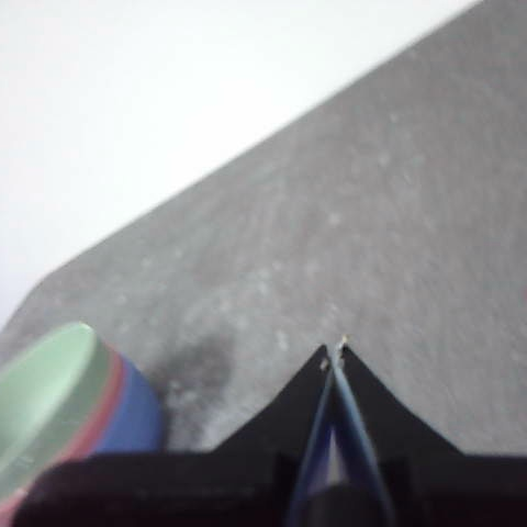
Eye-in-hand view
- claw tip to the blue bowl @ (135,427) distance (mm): 292
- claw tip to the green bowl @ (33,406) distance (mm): 402
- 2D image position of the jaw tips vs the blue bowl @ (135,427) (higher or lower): higher
